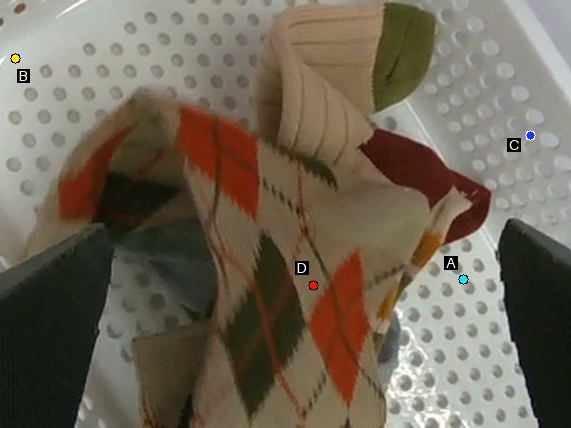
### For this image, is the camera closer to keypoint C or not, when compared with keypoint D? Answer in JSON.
{"estimate": false}

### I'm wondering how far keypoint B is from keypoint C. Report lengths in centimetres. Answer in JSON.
{"estimate_cm": 22.8}

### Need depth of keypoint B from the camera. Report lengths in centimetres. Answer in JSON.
{"estimate_cm": 28.6}

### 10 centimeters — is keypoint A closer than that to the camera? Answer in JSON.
{"estimate": false}

